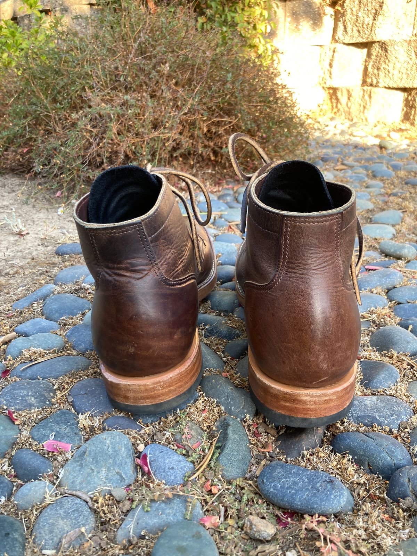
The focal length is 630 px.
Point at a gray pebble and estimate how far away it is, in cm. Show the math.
Position in the image: (303, 489)
Edge pixels: (259, 478), (352, 503)
Apparent size = √((352 - 259)² + (503 - 478)²) = 96 px
Physical size ≈ 6.5 cm
Distance from the camera = focal length × physical size / apparent size = 630 × 6.5 / 96 = 42.7 cm
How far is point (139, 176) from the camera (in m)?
0.497
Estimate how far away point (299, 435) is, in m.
0.478
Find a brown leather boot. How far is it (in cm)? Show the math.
Position in the image: (298, 291)
Edge pixels: (289, 162), (309, 425)
Apparent size = √((309 - 289)² + (425 - 162)²) = 264 px
Physical size ≈ 19.0 cm
Distance from the camera = focal length × physical size / apparent size = 630 × 19.0 / 264 = 45.3 cm
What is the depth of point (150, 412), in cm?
48.8
